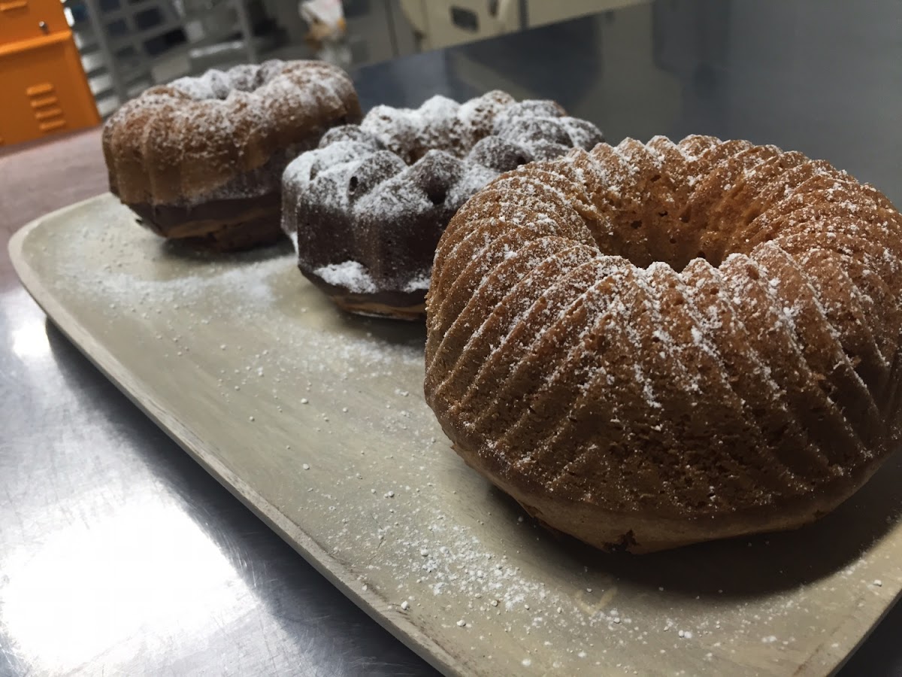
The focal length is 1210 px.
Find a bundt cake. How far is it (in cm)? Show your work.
Pixel: (407, 191)
Opposite edges: (298, 262), (553, 102)
Apparent size = sqrt((553 - 298)^2 + (262 - 102)^2) = 301 px
Actual size ≈ 16.5 cm
Depth = focal length * actual size / apparent size = 1210 * 16.5 / 301 = 66.3 cm
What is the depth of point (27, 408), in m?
0.675
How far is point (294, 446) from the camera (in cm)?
59.3
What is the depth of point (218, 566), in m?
0.555
